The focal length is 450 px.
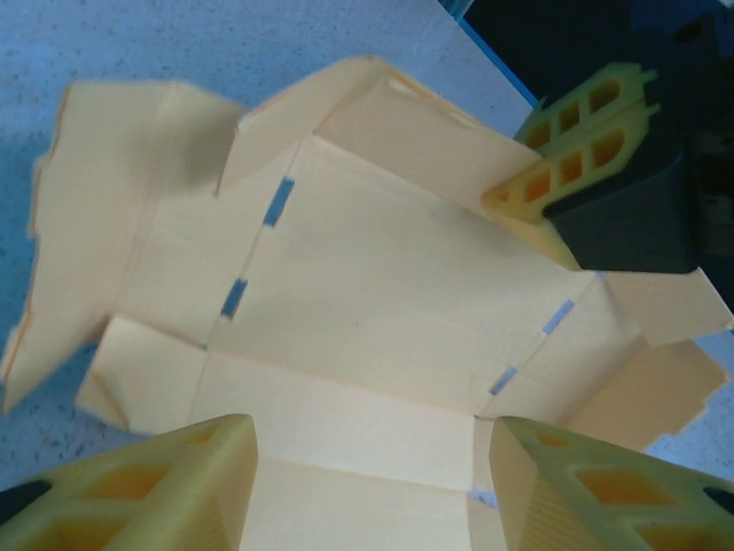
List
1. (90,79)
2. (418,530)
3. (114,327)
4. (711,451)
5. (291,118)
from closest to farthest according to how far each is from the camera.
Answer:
(291,118)
(114,327)
(418,530)
(90,79)
(711,451)

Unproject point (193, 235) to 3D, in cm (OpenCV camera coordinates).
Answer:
(-6.1, -1.4, 15.6)

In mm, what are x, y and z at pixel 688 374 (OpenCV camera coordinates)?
(152, 47, 209)

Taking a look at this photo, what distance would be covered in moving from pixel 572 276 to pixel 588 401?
0.088 m

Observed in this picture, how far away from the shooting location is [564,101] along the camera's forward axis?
0.143 meters

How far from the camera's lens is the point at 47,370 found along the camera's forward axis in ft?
0.504

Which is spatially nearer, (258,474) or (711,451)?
(258,474)

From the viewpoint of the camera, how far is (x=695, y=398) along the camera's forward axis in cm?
20.5

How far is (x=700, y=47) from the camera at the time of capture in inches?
4.41

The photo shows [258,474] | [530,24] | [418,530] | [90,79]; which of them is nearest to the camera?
[258,474]

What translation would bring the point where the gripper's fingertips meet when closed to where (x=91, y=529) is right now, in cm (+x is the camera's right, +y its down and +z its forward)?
(-3.8, -0.1, -3.5)

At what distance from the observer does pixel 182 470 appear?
0.067 m

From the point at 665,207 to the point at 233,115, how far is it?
0.123 m

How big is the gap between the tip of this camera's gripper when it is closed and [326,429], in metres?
0.118

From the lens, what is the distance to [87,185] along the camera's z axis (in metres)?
0.125

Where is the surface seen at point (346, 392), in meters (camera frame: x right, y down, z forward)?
(-0.010, 0.056, 0.214)

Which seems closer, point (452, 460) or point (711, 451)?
point (452, 460)

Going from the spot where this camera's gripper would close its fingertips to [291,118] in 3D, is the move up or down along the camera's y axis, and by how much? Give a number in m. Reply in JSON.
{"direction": "up", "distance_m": 0.075}

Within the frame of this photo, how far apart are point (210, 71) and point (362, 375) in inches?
9.48

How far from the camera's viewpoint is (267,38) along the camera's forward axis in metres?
0.374

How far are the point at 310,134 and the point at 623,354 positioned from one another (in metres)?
0.195

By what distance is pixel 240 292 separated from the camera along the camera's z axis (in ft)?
0.576

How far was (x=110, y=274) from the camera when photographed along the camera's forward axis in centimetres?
15.2

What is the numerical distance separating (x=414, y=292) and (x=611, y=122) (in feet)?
0.319

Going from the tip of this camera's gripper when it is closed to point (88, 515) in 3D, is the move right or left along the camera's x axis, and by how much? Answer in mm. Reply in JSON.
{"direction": "left", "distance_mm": 37}

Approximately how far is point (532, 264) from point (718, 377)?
10.1cm

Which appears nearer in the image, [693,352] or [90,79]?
[693,352]
